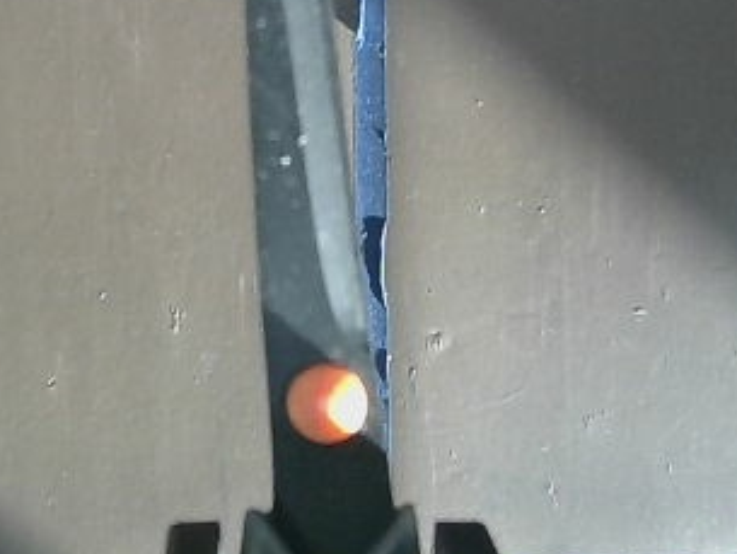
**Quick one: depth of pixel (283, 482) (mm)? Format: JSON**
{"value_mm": 141}

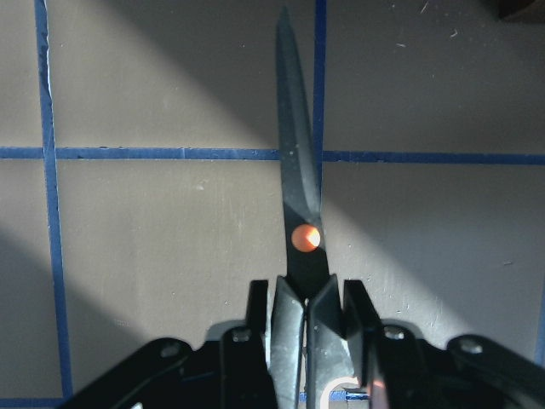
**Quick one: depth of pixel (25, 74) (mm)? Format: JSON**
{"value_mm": 338}

